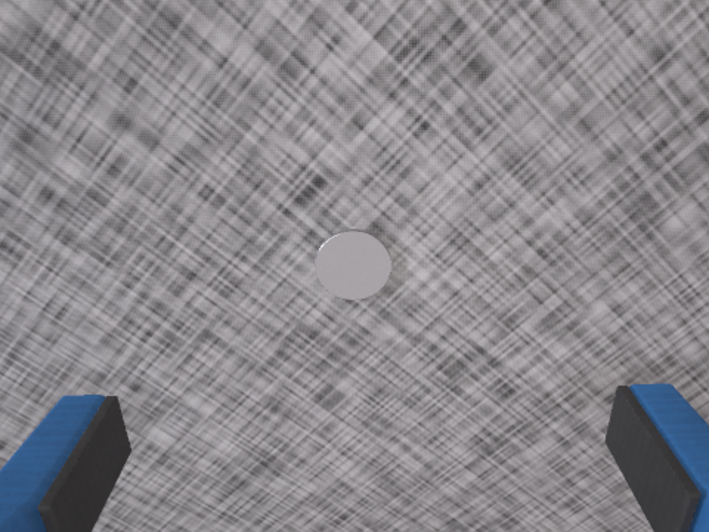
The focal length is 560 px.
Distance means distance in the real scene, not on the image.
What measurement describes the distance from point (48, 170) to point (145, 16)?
4.9 centimetres

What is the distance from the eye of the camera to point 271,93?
5.47 inches

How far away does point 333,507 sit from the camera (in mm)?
204

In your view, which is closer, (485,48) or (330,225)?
(485,48)

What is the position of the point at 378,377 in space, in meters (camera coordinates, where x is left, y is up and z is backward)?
(-0.008, -0.036, -0.178)

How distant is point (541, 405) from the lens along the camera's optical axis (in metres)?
0.183

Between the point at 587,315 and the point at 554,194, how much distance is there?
4.2 centimetres

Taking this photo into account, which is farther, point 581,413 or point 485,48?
point 581,413

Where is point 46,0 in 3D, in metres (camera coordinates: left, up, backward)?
(0.071, 0.061, -0.130)

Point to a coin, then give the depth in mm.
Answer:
[353, 265], 158 mm

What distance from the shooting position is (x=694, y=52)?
0.134 m

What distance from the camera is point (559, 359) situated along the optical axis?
175 millimetres

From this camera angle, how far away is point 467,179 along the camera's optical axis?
14.8 centimetres

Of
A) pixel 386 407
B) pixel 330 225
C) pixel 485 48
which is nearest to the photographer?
pixel 485 48

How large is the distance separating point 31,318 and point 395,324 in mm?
109

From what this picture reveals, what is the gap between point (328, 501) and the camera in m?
0.203

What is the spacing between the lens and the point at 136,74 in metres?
0.137

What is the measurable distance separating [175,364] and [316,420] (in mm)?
49
